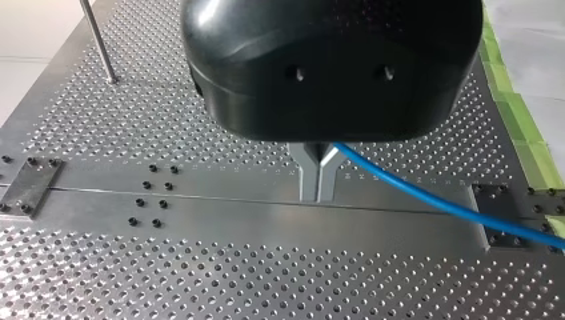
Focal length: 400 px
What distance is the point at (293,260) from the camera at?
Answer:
approximately 48.7 cm
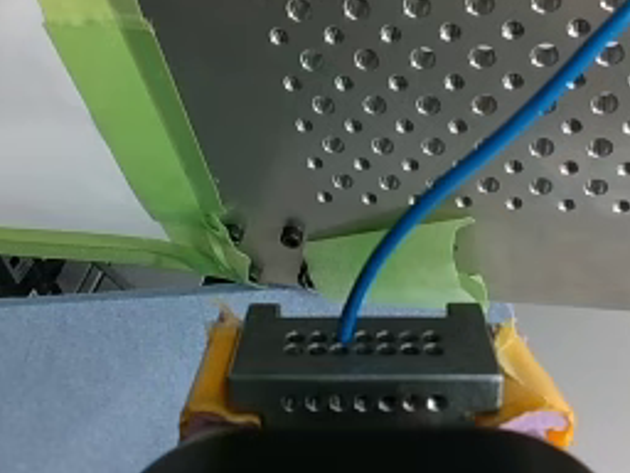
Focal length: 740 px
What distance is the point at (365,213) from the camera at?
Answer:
approximately 32.3 cm
